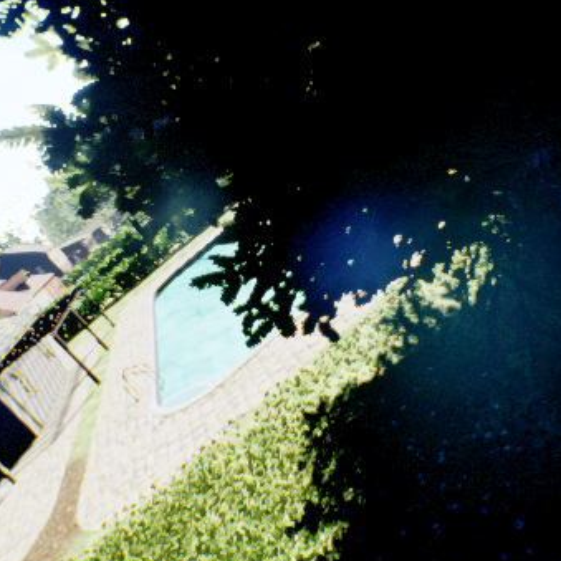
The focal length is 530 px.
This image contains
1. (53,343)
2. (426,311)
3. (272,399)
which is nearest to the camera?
(426,311)

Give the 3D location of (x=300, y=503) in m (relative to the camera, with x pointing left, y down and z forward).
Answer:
(-0.30, 3.43, 8.58)

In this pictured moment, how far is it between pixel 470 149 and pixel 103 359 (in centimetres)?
2512

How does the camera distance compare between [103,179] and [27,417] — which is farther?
[27,417]

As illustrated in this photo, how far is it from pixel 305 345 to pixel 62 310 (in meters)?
17.0

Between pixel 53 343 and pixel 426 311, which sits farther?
pixel 53 343

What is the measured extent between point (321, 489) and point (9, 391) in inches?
723

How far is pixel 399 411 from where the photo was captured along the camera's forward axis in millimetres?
8678

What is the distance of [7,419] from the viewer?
21.9 metres

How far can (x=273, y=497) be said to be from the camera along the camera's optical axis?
913 cm

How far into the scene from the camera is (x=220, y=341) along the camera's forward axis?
2529cm

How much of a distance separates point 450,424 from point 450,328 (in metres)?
2.20

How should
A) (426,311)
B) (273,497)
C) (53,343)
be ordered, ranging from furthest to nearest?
1. (53,343)
2. (426,311)
3. (273,497)

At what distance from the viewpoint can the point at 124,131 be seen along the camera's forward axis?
628 centimetres

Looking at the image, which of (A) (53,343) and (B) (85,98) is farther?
(A) (53,343)

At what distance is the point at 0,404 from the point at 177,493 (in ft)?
46.1

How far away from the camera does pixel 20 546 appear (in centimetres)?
1447

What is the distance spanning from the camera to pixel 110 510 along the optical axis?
12756mm

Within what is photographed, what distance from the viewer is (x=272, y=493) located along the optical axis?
9.22m

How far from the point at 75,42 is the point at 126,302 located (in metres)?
33.9

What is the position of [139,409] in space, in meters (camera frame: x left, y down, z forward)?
(4.46, 4.03, 17.01)

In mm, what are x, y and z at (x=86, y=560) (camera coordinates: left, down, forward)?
(4114, 5872, 11622)

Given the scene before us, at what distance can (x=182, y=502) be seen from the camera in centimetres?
1086
